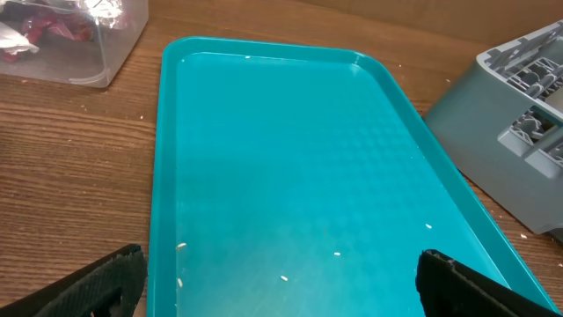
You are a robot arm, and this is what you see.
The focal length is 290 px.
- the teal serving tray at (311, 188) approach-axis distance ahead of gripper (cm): 15.6
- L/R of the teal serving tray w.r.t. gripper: right
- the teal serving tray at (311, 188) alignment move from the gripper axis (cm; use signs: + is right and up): [2.8, -6.9]
